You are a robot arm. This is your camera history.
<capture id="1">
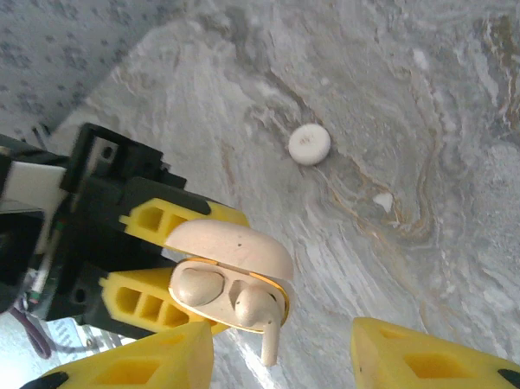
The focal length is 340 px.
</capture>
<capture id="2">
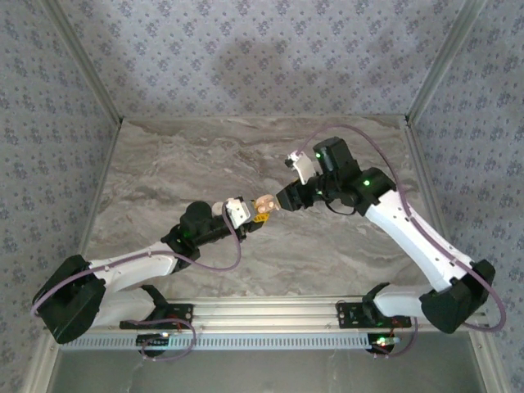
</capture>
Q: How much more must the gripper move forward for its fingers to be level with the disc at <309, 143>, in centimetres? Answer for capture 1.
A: 30.9
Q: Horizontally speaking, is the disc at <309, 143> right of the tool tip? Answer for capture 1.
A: yes
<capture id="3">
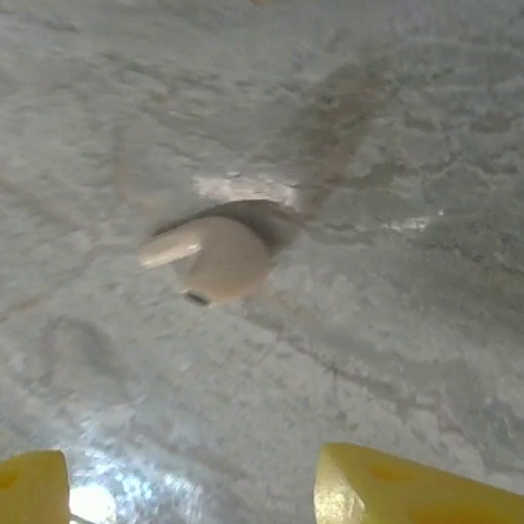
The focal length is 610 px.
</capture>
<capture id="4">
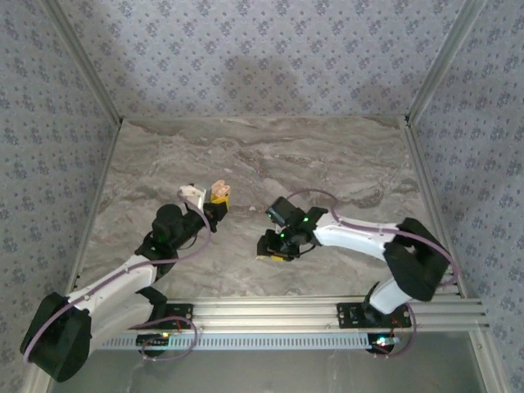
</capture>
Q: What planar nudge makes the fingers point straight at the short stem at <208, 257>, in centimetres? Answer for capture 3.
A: 0.4 to the right, then 1.7 up
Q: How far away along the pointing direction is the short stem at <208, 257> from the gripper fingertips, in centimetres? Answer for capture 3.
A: 4.2
